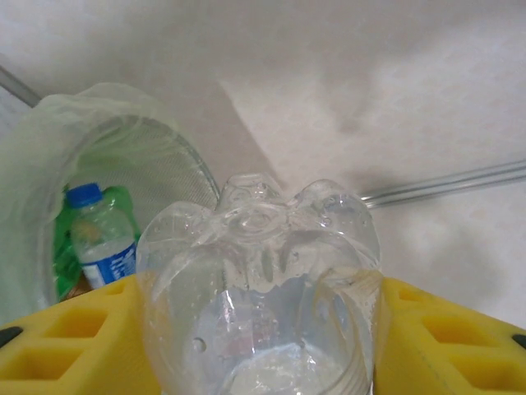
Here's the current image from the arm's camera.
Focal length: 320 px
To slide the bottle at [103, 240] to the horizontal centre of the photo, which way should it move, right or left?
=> Right
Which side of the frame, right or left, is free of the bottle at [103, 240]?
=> Right
